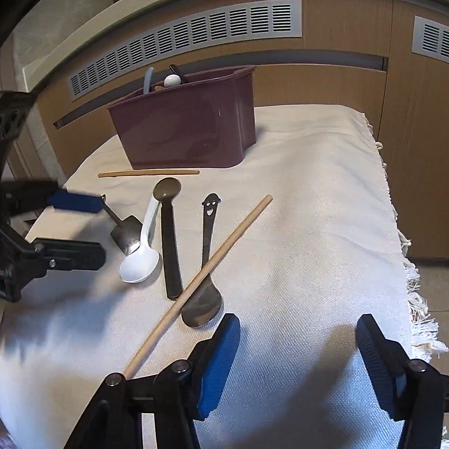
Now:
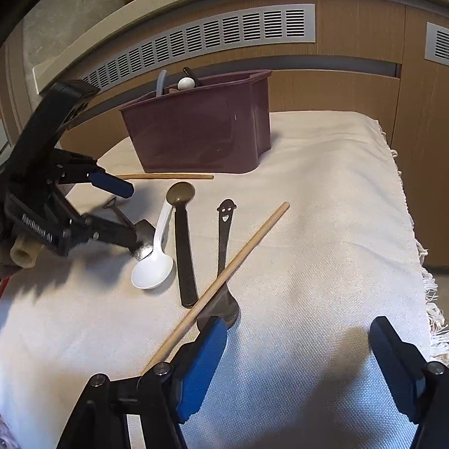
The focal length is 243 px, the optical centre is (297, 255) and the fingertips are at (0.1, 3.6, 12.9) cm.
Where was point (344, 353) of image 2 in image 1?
[327, 346]
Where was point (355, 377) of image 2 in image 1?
[340, 373]
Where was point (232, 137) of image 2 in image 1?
[218, 132]
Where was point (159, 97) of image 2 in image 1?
[145, 94]
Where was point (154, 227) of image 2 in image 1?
[141, 222]
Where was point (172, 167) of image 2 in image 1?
[159, 163]
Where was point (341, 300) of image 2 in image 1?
[321, 290]
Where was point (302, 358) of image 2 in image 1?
[285, 351]
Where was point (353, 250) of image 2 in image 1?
[334, 240]
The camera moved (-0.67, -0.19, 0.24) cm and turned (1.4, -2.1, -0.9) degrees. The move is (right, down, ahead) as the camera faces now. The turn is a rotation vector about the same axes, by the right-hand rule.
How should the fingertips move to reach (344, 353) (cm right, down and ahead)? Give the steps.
Match in image 1: (327, 346)
Lens distortion: too large to triangulate
Estimated depth ≈ 12.1 cm
Right of the camera ≈ 2.6 cm
Down from the camera ≈ 5.3 cm
From the fingertips = (right, down, depth) - fingertips = (2.6, 5.3, 12.1) - (0.1, 3.6, 12.9) = (2.5, 1.7, -0.8) cm
If I closed now, would that point be between the fingertips? maybe
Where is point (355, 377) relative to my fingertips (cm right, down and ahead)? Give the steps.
Match in image 1: (340, 373)
Lens distortion: too large to triangulate
Estimated depth ≈ 11.2 cm
Right of the camera ≈ 3.0 cm
Down from the camera ≈ 6.4 cm
From the fingertips = (right, down, depth) - fingertips = (3.0, 6.4, 11.2) - (0.1, 3.6, 12.9) = (2.9, 2.8, -1.7) cm
If I closed now, would that point be between the fingertips? no
